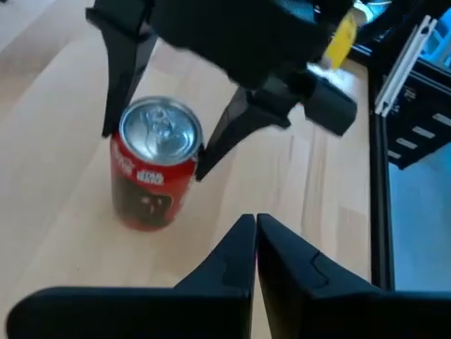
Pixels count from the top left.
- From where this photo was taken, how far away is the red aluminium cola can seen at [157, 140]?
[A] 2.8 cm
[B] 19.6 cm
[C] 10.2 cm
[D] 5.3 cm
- B
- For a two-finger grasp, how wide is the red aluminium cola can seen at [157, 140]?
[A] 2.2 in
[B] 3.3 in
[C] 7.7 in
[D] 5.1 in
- A
